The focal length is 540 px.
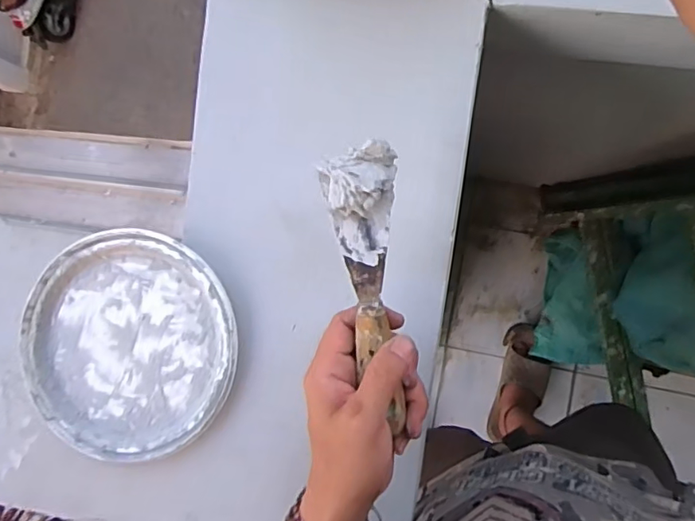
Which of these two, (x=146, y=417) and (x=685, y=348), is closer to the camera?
(x=146, y=417)

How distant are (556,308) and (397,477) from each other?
0.517 meters

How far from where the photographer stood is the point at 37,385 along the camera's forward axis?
46.1 centimetres

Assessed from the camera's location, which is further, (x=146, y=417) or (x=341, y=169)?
(x=146, y=417)

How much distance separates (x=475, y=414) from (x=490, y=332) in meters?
0.193

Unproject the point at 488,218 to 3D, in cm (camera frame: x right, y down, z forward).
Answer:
(34.3, -10.2, 128.1)

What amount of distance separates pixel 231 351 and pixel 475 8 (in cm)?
31.6

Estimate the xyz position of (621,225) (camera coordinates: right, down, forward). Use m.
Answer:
(0.530, -0.068, 1.002)

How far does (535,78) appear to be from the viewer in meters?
1.144

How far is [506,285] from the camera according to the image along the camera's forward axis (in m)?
1.259

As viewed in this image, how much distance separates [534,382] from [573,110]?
0.608 metres

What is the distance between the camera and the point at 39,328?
1.508ft

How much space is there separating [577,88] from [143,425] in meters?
1.046

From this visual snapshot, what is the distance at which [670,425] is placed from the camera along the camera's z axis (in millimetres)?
1187

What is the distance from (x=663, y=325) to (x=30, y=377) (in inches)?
34.71

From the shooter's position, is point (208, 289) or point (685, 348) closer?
point (208, 289)

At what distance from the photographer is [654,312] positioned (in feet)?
2.840

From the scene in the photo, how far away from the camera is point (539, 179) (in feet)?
4.056

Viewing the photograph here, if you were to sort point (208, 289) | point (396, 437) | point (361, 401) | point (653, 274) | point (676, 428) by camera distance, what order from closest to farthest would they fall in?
point (361, 401) → point (396, 437) → point (208, 289) → point (653, 274) → point (676, 428)

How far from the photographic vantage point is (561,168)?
3.921 feet

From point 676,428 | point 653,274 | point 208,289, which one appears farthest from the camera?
point 676,428

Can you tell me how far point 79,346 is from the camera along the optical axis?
0.456 m

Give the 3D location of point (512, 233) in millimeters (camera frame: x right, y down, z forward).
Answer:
(394, -65, 1257)
